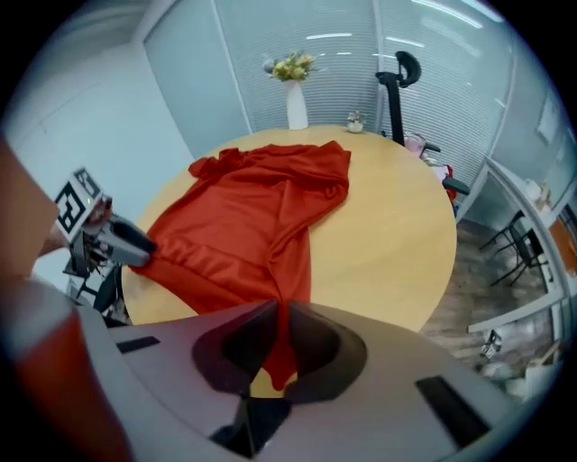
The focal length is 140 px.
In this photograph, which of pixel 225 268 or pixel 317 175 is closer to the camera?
pixel 225 268

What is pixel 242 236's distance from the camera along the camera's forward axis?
0.584ft

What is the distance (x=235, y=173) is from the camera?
28.9cm

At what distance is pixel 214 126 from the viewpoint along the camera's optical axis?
113.2cm

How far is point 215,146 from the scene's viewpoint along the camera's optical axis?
133.7cm

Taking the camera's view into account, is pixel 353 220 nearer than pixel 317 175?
Yes

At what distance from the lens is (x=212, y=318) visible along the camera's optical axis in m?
0.068

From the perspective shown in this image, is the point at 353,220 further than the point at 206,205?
No

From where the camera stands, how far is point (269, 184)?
0.844 ft

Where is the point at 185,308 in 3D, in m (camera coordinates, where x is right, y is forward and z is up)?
(-0.128, 0.137, -0.096)

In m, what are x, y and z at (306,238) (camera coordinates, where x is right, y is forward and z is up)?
(0.026, 0.165, -0.007)

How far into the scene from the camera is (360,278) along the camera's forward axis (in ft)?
0.428

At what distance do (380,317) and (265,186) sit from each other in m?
0.268

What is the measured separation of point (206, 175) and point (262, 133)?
502mm

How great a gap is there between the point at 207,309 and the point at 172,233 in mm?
178

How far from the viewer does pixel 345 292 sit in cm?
12.5

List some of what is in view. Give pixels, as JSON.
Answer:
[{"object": "hem", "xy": [280, 360]}, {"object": "black chair", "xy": [398, 85]}]

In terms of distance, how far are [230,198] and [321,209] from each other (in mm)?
178
